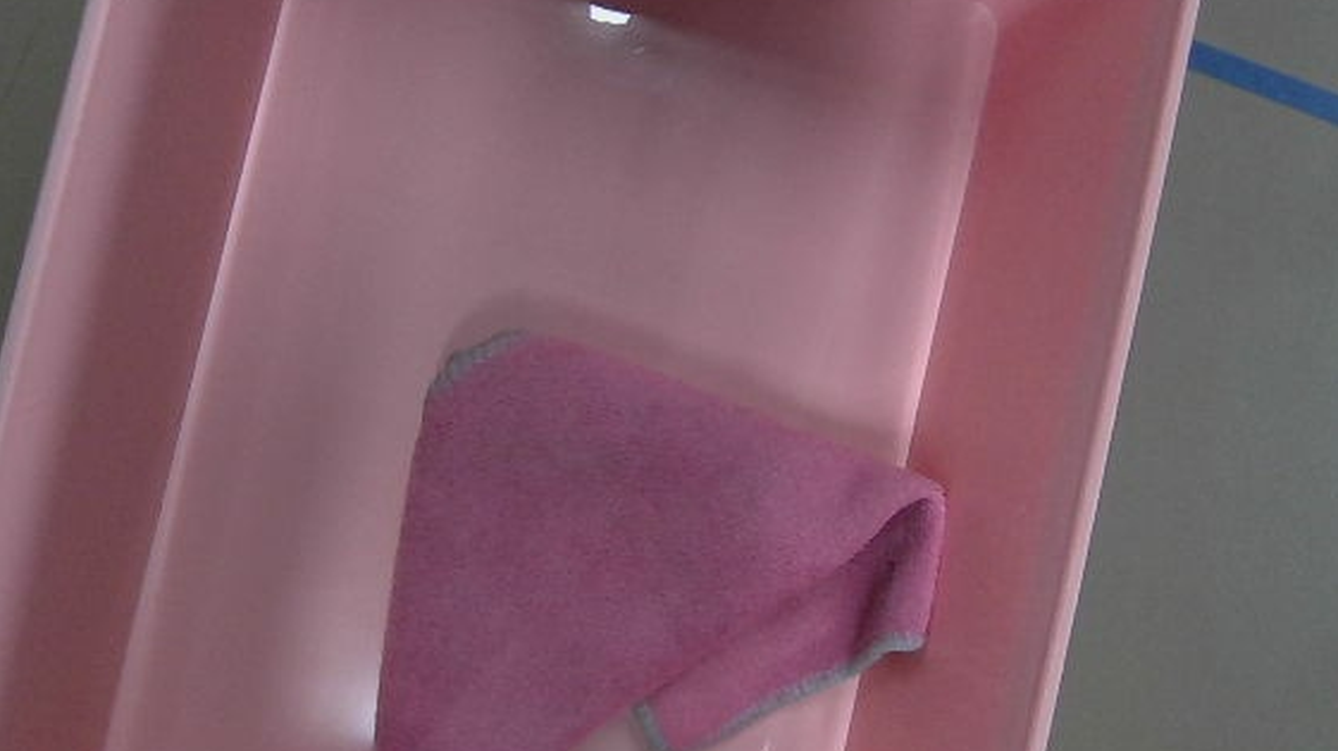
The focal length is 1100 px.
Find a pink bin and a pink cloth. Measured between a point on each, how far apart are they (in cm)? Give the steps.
Pink bin: at (795, 122), depth ~ 35.7 cm
Pink cloth: at (621, 540), depth ~ 32.9 cm
Gap across the image ~ 14.3 cm
Depth gap = 35.7 - 32.9 = 2.8 cm
Total distance = sqrt(gap across the image**2 + depth gap**2) = sqrt(14.3**2 + 2.8**2) = 14.6 cm
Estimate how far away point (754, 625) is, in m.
0.343
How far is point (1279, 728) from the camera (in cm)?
38.6
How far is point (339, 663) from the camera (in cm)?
33.5
